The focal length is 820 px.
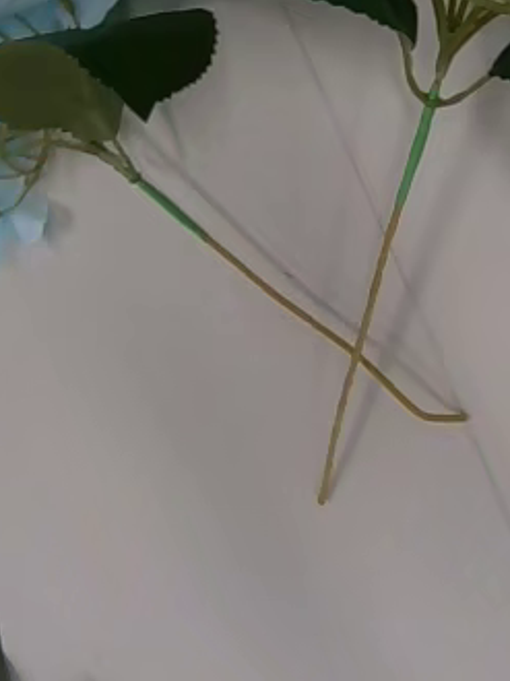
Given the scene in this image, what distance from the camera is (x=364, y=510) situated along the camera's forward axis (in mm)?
381

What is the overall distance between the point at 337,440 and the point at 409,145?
14.2cm

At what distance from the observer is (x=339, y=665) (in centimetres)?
44.6

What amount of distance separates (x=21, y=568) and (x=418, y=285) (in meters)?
0.34

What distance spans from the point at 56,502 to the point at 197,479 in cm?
10.4

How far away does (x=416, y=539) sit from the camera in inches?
14.85

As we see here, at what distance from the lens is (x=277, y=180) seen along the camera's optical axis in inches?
12.14

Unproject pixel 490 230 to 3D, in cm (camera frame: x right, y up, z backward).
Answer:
(8.3, 3.9, -28.4)

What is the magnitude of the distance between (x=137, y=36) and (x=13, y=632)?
1.506ft

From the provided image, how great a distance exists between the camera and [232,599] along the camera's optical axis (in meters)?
0.46

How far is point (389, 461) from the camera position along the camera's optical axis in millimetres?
359

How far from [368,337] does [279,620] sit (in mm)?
191

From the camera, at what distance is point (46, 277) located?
38.6 cm

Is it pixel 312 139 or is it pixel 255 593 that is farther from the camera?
pixel 255 593

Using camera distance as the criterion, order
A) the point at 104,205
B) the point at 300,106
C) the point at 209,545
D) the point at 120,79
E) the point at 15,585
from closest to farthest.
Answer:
the point at 120,79
the point at 300,106
the point at 104,205
the point at 209,545
the point at 15,585

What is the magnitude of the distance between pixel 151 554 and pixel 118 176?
0.732 ft

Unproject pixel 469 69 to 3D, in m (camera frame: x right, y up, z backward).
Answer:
(0.071, 0.089, -0.257)

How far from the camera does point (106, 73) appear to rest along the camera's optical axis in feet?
0.70

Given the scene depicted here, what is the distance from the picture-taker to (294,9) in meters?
0.27

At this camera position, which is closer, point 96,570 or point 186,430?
point 186,430

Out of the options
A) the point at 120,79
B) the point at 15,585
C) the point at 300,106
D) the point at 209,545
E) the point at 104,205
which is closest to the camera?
the point at 120,79

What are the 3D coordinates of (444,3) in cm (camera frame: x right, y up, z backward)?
(5.4, 9.6, -22.0)

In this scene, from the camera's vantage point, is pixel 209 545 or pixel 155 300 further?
pixel 209 545
